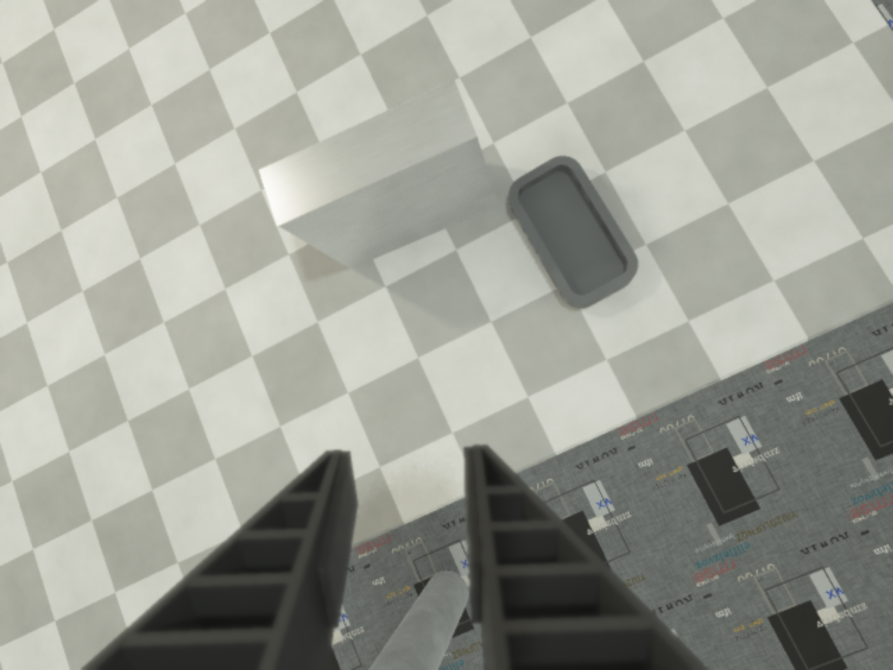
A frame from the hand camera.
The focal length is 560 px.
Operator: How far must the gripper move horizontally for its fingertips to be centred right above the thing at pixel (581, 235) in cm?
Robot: 12.6
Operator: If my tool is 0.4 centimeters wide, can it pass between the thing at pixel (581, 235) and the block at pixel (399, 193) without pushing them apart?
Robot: Yes.
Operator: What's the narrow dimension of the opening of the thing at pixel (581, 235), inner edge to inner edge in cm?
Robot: 3.7
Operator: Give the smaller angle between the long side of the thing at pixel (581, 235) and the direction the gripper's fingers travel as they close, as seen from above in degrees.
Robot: 64
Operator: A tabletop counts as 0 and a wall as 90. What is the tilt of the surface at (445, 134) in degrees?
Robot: 0
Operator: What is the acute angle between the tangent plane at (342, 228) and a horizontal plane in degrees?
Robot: 90
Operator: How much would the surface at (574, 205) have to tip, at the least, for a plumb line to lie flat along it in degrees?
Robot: 90
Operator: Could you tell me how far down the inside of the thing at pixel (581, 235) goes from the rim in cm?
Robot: 1.0
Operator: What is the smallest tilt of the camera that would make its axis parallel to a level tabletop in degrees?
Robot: 77
